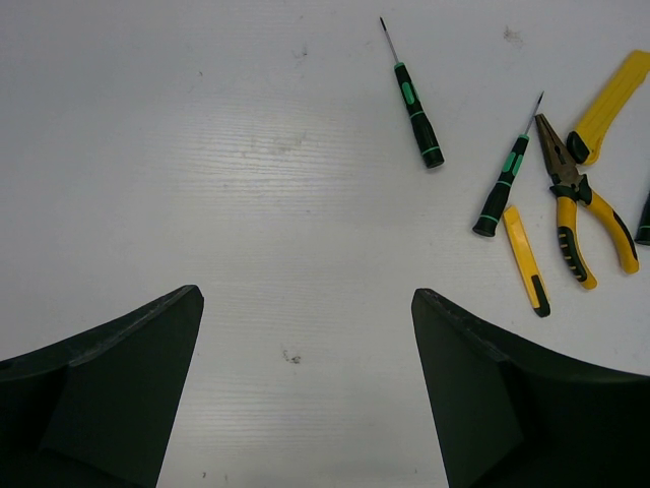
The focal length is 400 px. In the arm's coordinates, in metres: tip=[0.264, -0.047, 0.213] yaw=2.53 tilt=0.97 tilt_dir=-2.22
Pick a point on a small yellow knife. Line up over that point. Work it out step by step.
Small yellow knife: at (528, 262)
Where the gripper would land: (303, 289)
Gap right in the picture ≈ 0.197 m
Gap up in the picture ≈ 0.024 m
Picture right, in the arm's axes = (cos(yaw), sin(yaw)) = (cos(2.53), sin(2.53)) = (-0.819, 0.574)
Picture up, in the arm's axes = (-sin(yaw), cos(yaw)) = (-0.574, -0.819)
Move = gap right * picture right + gap up * picture up = 0.197 * (-0.819, 0.574) + 0.024 * (-0.574, -0.819) = (-0.175, 0.093) m
New position = tip + move = (0.264, -0.047) + (-0.175, 0.093) = (0.089, 0.046) m
Length of the move = sqrt((-0.175)^2 + 0.093^2) = 0.198 m
Lined up already (within 0.02 m)? 0.198 >= 0.02, so no
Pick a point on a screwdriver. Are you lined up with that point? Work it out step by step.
Screwdriver: at (418, 111)
Where the gripper would land: (303, 289)
Gap right in the picture ≈ 0.100 m
Gap up in the picture ≈ 0.155 m
Picture right, in the arm's axes = (cos(yaw), sin(yaw)) = (cos(2.53), sin(2.53)) = (-0.819, 0.574)
Picture up, in the arm's axes = (-sin(yaw), cos(yaw)) = (-0.574, -0.819)
Move = gap right * picture right + gap up * picture up = 0.100 * (-0.819, 0.574) + 0.155 * (-0.574, -0.819) = (-0.171, -0.070) m
New position = tip + move = (0.264, -0.047) + (-0.171, -0.070) = (0.093, -0.117) m
Length of the move = sqrt((-0.171)^2 + (-0.070)^2) = 0.185 m
Lined up (within 0.02 m)? 0.185 >= 0.02, so no
